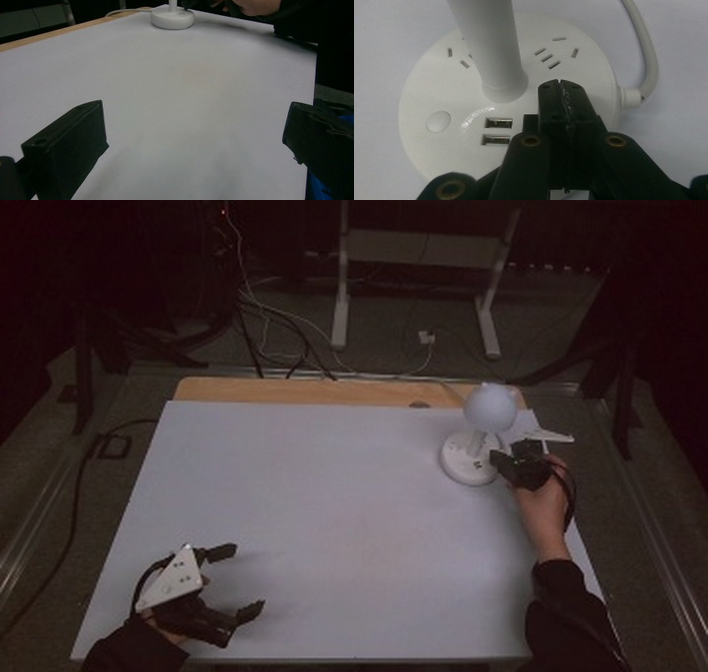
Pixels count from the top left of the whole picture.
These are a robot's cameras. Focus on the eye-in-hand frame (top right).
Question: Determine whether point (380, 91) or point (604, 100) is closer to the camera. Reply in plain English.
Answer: Between point (380, 91) and point (604, 100), the one that comes first in depth is point (604, 100).

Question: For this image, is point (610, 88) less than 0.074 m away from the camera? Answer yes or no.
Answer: No

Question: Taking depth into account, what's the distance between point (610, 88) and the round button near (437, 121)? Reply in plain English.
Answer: The distance separating point (610, 88) and the round button near (437, 121) is roughly 0.088 m.

